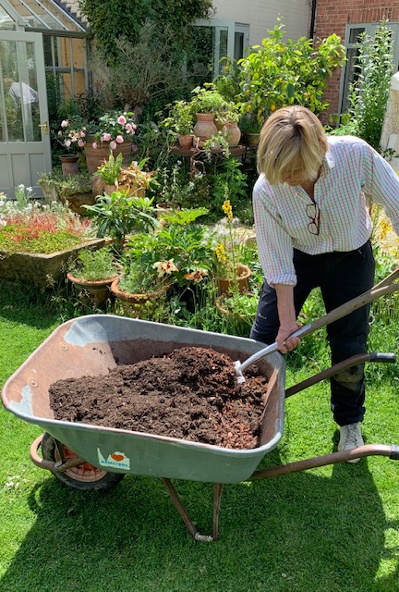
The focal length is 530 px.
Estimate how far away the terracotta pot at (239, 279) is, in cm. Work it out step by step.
Edges: (216, 279), (249, 279)
Actual span ~ 24.8 cm
Span in pixels = 249 - 216 = 33 px
Distance from the camera = focal length * actual span / span in pixels = 530 * 24.8 / 33 = 398.3 cm
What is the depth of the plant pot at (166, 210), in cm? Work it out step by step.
Edges: (157, 216), (179, 207)
Actual span ~ 28.8 cm
Span in pixels = sqrt((179 - 157)**2 + (216 - 207)**2) = 24 px
Distance from the camera = focal length * actual span / span in pixels = 530 * 28.8 / 24 = 636.0 cm
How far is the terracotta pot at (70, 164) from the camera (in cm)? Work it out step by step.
Edges: (68, 154), (68, 176)
Actual span ~ 30.9 cm
Span in pixels = 176 - 154 = 22 px
Distance from the camera = focal length * actual span / span in pixels = 530 * 30.9 / 22 = 744.4 cm
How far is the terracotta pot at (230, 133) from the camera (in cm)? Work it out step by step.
Edges: (231, 122), (231, 148)
Actual span ~ 33.2 cm
Span in pixels = 148 - 122 = 26 px
Distance from the camera = focal length * actual span / span in pixels = 530 * 33.2 / 26 = 676.8 cm
